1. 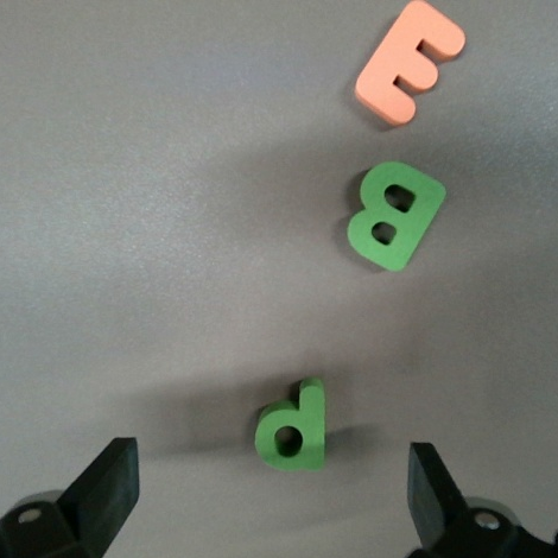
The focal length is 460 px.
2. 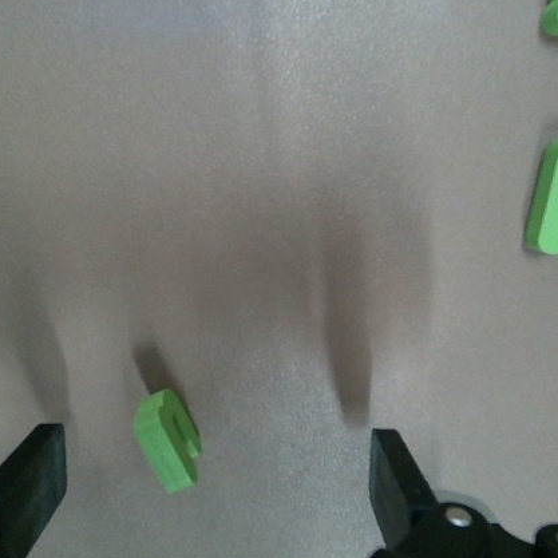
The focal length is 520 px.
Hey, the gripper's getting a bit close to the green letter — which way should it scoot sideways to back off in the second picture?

right

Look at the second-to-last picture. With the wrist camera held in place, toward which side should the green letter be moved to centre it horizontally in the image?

left

